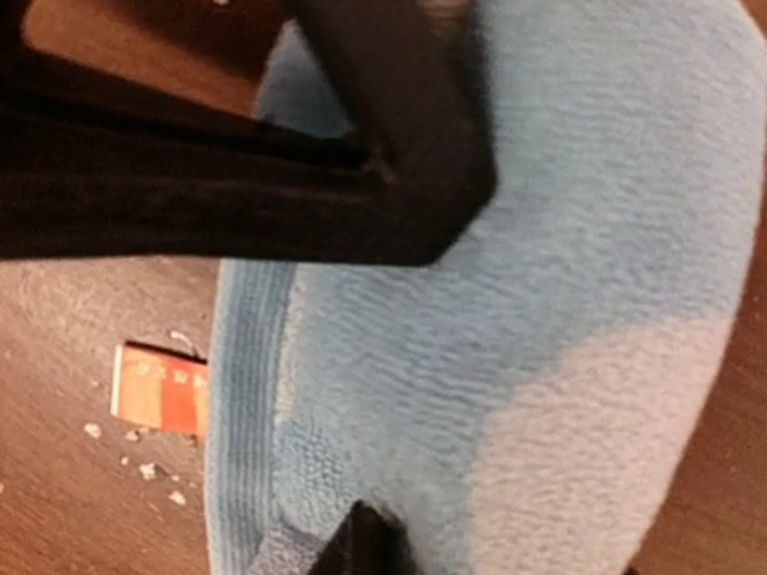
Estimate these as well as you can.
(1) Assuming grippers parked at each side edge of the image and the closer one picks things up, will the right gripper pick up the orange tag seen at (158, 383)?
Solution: no
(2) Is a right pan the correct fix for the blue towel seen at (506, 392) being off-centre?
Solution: yes
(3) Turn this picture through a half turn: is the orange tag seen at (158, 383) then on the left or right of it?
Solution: right
